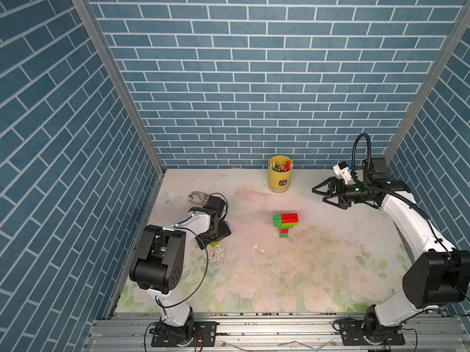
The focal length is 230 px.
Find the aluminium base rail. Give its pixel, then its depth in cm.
(106, 333), 76.5 cm
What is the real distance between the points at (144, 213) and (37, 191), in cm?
55.1
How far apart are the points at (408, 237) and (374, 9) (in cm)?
71.4
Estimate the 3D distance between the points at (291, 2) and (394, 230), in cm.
95.1
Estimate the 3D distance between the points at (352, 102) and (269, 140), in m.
0.400
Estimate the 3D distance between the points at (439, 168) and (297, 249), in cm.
61.8
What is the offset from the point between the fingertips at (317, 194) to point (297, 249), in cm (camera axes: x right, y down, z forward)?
-4.9, 23.0, 14.1
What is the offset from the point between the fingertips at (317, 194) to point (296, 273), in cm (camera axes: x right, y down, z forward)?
-6.3, 30.7, 7.6
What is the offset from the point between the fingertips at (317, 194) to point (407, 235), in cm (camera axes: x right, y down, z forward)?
13.5, 8.8, -28.3
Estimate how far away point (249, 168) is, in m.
1.252
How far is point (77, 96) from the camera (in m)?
0.703
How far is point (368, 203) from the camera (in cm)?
68.4
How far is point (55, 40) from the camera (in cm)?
62.7
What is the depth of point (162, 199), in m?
1.117
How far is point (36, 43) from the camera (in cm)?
57.0
